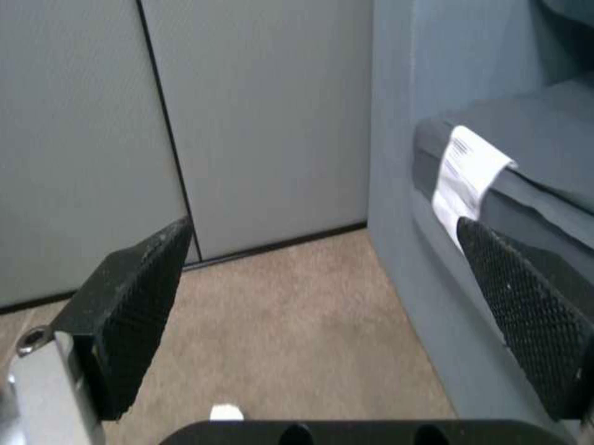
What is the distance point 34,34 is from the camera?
18.66 inches

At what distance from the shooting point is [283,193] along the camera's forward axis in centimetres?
70.0

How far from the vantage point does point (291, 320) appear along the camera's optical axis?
592 millimetres

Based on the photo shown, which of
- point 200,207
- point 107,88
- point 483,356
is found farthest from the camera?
point 200,207

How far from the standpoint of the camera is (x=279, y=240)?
75.5 cm

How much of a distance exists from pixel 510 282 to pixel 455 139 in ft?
0.976

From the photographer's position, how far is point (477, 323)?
36.5 cm

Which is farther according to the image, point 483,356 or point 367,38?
point 367,38

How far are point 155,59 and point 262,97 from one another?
0.196 meters

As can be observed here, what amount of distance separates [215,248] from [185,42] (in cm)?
34.6

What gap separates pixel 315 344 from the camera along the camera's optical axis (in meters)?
0.547

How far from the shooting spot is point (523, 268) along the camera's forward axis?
0.279 feet

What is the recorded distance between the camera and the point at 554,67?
1.469ft

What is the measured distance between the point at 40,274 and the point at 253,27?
1.980 feet

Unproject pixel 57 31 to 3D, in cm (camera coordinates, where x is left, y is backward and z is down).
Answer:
(39.2, -47.9, -22.8)

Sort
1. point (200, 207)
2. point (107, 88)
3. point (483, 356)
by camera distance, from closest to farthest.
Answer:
point (483, 356), point (107, 88), point (200, 207)

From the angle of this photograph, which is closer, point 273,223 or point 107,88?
point 107,88

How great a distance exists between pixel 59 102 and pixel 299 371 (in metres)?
0.545

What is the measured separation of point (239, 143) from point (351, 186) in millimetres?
278

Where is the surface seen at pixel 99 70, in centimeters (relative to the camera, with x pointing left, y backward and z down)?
(34.6, -51.4, -19.6)

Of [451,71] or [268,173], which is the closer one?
[451,71]

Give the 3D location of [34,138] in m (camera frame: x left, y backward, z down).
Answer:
(0.477, -0.534, -0.111)

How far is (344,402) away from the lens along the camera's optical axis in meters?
0.467
